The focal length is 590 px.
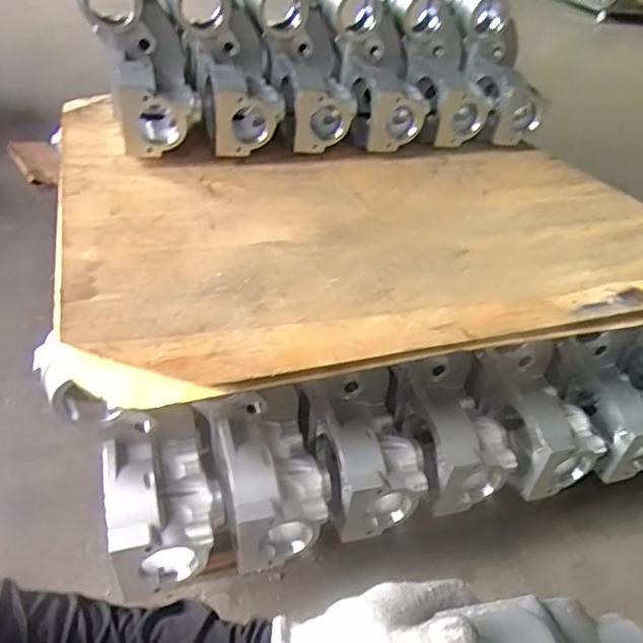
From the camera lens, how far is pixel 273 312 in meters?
0.805

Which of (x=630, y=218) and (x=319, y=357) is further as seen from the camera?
(x=630, y=218)

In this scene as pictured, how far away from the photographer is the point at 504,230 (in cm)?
102.4

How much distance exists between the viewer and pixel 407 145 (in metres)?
1.245

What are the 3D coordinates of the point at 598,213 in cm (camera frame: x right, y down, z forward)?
(50.7, -19.7, 107.8)

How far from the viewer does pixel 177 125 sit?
1096 millimetres

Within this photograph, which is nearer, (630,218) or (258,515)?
(258,515)

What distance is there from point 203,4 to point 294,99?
231 millimetres

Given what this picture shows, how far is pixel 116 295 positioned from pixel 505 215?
2.244 feet

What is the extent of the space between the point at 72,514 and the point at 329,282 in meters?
0.700

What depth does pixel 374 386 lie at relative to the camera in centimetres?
94.2

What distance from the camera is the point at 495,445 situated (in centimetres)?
94.0

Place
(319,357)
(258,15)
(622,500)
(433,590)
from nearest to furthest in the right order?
(433,590)
(319,357)
(258,15)
(622,500)

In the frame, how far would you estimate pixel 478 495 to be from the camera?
36.90 inches

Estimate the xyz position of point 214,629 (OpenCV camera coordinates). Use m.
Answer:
(-0.065, 0.186, 0.356)

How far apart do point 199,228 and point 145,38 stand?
37.3cm

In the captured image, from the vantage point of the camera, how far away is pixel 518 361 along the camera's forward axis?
0.991 metres

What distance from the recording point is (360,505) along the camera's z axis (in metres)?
0.842

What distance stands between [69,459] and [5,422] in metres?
0.169

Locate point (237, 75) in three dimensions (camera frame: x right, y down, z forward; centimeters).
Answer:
(-14.7, -43.3, 103.7)

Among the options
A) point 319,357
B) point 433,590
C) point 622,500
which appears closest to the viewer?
point 433,590

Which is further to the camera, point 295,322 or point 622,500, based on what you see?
point 622,500

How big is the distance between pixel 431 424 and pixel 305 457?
0.697 ft
